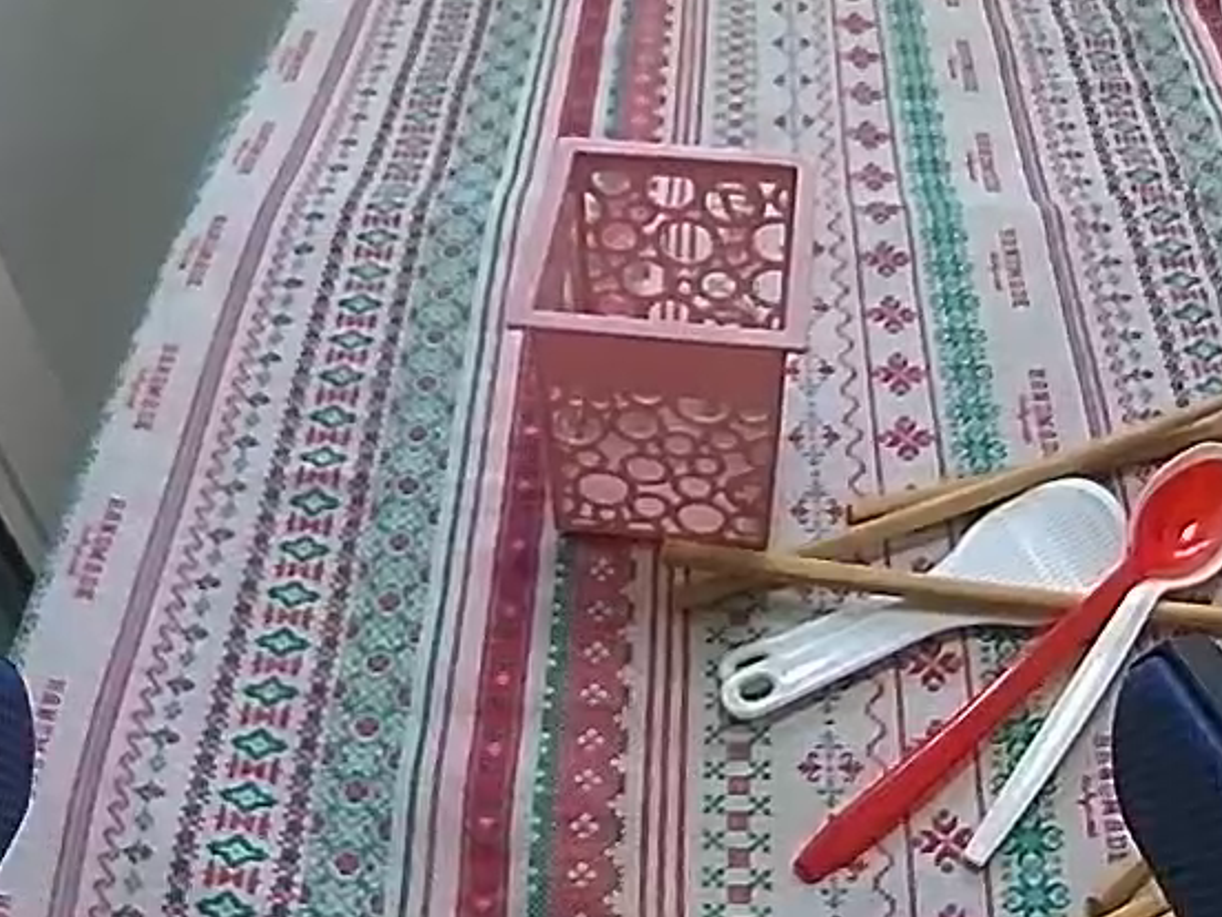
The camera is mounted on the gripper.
| the pink lattice basket @ <651, 410> est. width (centimetres) | 7.3 |
| Distance (the red spoon @ <1194, 510>, the white spoon @ <1059, 539>) (centimetres) | 4.6 |
| longest side of the pink lattice basket @ <651, 410> (centimetres) | 11.9 |
